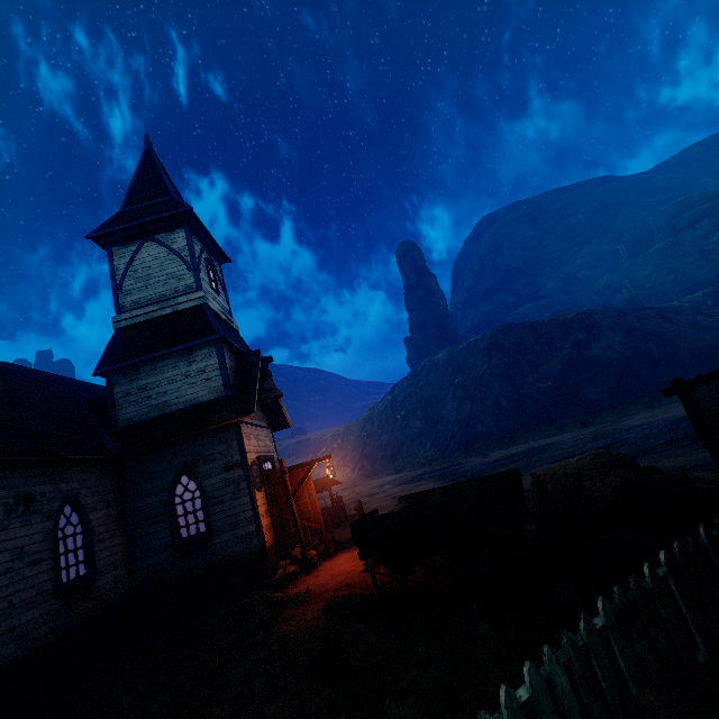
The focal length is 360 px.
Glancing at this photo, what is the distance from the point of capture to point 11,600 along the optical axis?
24.0 ft

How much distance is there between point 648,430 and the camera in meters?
16.2

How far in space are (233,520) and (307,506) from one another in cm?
243

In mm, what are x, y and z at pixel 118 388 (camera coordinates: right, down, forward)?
(-8154, 969, 12164)

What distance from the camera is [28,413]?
10328 mm

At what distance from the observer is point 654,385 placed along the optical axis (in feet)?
88.5

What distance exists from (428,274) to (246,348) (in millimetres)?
66459

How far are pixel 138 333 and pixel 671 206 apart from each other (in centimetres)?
7967

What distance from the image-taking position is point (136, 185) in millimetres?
15664

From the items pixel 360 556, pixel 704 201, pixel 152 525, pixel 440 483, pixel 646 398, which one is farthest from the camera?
pixel 704 201

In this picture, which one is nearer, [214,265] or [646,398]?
[214,265]

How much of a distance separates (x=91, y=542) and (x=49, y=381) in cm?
871

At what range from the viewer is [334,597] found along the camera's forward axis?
7648mm

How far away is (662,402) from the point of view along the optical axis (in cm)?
2488

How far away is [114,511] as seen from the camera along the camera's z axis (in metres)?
10.8

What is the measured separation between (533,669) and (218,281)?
54.2ft

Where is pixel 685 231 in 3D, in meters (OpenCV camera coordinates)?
(49.48, -19.33, 54.50)

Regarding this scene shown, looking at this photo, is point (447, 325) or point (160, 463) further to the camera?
point (447, 325)

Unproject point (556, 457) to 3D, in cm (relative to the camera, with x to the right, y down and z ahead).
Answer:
(916, 457, 1670)

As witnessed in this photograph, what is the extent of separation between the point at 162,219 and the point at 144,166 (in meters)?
4.50

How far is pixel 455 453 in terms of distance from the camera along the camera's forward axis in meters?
34.3

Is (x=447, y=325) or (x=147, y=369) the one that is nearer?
(x=147, y=369)

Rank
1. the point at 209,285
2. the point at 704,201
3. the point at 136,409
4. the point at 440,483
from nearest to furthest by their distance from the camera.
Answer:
the point at 136,409 → the point at 209,285 → the point at 440,483 → the point at 704,201
